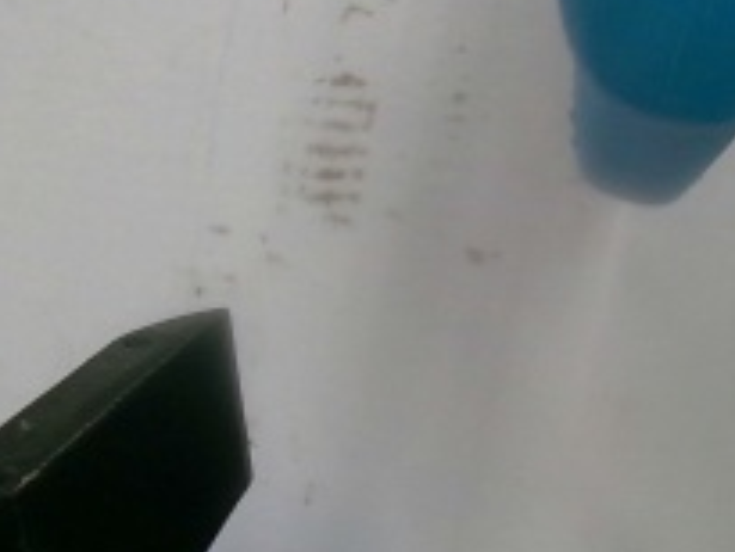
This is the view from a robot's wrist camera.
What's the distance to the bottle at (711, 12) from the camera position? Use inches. 4.1 inches
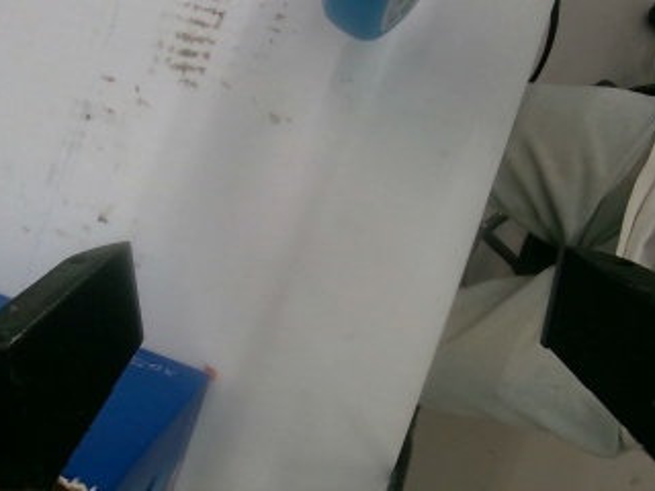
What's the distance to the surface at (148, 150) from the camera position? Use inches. 12.4 inches
